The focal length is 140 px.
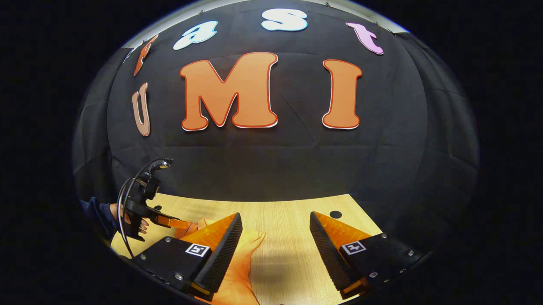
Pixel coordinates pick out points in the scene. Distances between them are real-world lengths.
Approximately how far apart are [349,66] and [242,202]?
78.9 centimetres

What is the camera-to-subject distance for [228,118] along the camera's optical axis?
0.427 metres

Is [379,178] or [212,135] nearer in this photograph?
[212,135]

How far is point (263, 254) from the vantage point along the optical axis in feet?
0.980

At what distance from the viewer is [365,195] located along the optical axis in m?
0.595

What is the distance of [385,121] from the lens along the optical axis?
439 millimetres

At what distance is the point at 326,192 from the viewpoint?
576 millimetres

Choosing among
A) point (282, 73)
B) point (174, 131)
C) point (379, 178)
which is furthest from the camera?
point (379, 178)

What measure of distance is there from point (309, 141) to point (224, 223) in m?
0.419

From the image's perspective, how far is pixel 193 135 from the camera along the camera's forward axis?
44.7cm

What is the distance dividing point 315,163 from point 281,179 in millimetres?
153

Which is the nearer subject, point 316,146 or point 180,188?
point 316,146

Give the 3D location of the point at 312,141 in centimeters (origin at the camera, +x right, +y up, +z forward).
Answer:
(14.3, 4.4, 47.2)

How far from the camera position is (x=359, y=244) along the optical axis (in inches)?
2.35

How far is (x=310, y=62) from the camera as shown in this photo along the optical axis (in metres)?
0.364

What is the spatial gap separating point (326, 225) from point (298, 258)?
0.315 metres

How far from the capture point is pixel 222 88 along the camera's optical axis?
383 mm

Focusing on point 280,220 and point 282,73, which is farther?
point 280,220

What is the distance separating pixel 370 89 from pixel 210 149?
0.684m

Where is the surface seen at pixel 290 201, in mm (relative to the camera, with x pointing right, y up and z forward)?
(83, -249, 584)

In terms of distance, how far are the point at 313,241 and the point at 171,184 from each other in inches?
27.40

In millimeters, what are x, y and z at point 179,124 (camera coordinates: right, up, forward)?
(-347, 124, 428)

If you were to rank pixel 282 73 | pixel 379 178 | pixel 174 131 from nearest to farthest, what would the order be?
1. pixel 282 73
2. pixel 174 131
3. pixel 379 178
